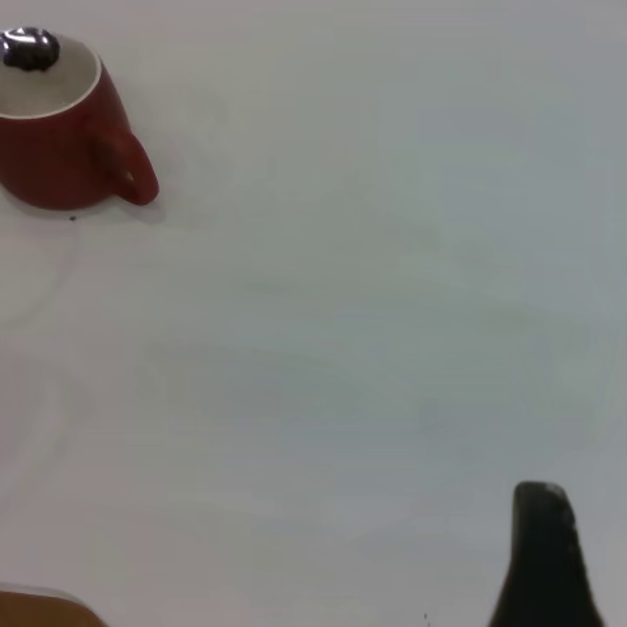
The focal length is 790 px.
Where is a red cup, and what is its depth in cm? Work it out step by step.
Location: (52, 144)
Edge pixels: (79, 42), (79, 208)
Size in pixels = 208 - 42 = 166 px
Real size ≈ 10.9 cm
Distance = focal length × real size / size in pixels = 790 × 10.9 / 166 = 51.9 cm
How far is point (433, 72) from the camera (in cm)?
66.9
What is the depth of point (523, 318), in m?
0.549
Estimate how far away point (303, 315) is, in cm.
53.6
